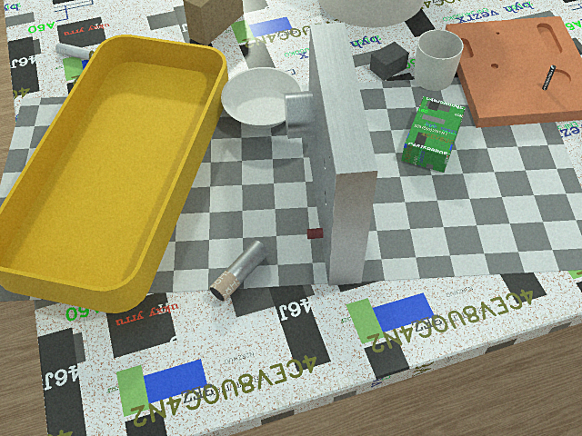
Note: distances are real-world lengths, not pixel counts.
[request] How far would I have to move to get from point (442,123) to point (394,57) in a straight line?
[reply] 125 millimeters.
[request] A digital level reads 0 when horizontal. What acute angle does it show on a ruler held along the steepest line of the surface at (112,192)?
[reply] 0°.
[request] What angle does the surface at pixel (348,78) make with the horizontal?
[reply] 0°.
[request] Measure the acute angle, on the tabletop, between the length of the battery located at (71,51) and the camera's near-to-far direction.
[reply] 71°.
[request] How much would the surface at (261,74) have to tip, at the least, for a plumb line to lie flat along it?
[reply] 34°.
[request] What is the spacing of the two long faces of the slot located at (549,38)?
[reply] 20 millimeters.
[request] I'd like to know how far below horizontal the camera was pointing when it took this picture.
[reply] 55°.
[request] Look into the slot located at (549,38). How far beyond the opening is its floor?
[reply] 7 millimeters.
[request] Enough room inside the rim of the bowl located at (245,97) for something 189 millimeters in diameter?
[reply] No.
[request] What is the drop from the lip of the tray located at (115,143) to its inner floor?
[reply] 41 millimeters.
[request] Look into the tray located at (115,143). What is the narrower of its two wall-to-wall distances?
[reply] 159 millimeters.
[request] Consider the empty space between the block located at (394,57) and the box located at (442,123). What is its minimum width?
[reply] 70 millimeters.
